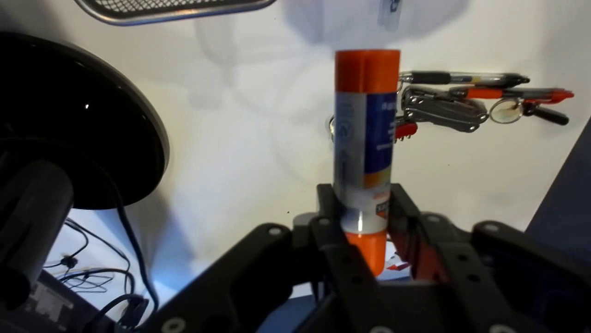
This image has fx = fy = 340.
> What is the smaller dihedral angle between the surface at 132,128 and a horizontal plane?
2 degrees.
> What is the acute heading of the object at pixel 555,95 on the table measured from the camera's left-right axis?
6 degrees.
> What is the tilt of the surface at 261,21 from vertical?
90 degrees.
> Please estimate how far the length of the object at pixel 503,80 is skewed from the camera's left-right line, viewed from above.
6 degrees.
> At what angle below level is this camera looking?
45 degrees.
